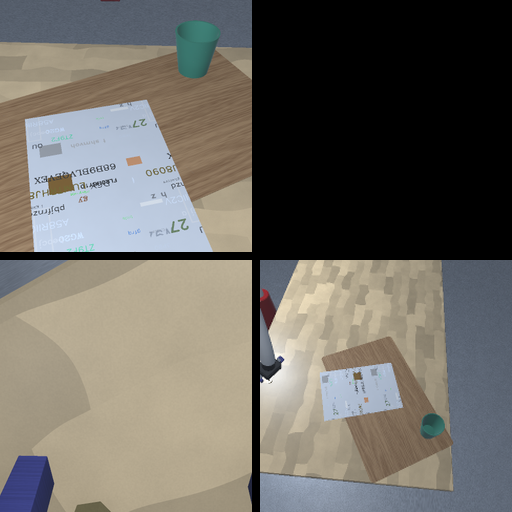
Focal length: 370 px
Measured from the camera, pixel x=233, y=322 is 11.9 centimetres away.
Seen from the camera, pixel x=149, y=299 lies at a depth of 11.9 centimetres.
The scene depth at pixel x=21, y=431 is 13.6 centimetres.
Looking through the camera, pixel x=97, y=347 is about 12.5 centimetres away.
The distance from the camera to pixel x=18, y=407 comes out to 13.4 centimetres.
The Euclidean distance from pixel x=149, y=299 to pixel x=233, y=322 measures 2.9 centimetres.
